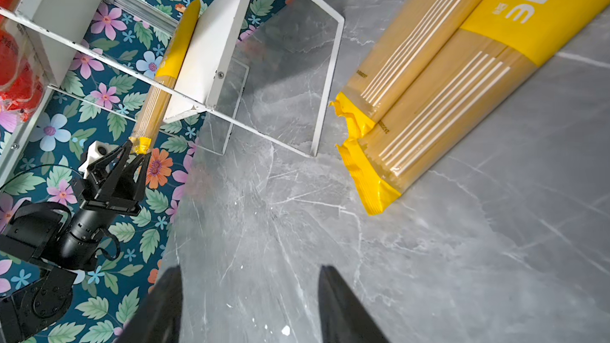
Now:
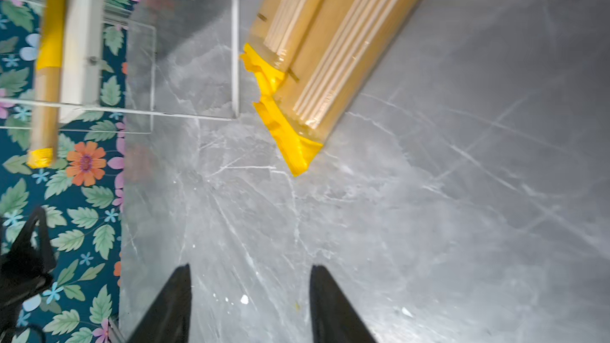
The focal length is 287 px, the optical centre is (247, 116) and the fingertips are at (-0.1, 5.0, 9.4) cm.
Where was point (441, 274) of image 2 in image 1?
out of view
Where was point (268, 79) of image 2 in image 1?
[358, 125]
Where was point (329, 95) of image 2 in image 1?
[417, 149]
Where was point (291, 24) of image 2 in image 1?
[390, 83]
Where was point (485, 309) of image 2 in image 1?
out of view
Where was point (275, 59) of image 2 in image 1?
[369, 109]
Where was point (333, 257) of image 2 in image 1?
[393, 305]
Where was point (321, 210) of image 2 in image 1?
[387, 257]
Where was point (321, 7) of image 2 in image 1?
[422, 74]
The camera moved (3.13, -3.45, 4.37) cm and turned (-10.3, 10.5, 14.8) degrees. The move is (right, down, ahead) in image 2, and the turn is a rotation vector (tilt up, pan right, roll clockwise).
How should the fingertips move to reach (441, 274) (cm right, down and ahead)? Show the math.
Same point in image 1: out of view, so can't triangulate
Estimated depth ≈ 16.9 cm
Right of the camera ≈ 11.4 cm
Down from the camera ≈ 8.8 cm
Offset = (right, down, depth) − fingertips = (11.4, 8.8, 16.9) − (-0.1, 5.0, 9.4) = (11.5, 3.8, 7.5) cm
Is that point where the fingertips would close? no
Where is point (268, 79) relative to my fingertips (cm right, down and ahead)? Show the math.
Same point in image 1: (358, 125)
Lens distortion: small
With the camera's turn undone = (358, 125) rotated by (10.3, -10.5, -14.8) degrees = (295, 53)
Parallax in x = 295 − 268 = 27 px
Pixels from centre = 295 − 247 = 48 px
Depth = (focal length × move right − pixels from centre × move ahead) / parallax = (287 × 3.13 − 48 × 4.37) / 27 = (898.31 − 209.76) / 27 = 688.55 / 27 = 25.5 cm
Right of the camera ≈ 1.9 cm
Down from the camera ≈ -3.1 cm
Offset = (right, down, depth) − fingertips = (1.9, -3.1, 25.5) − (-0.1, 5.0, 9.4) = (2.0, -8.1, 16.1) cm
Is that point where the fingertips would close? no
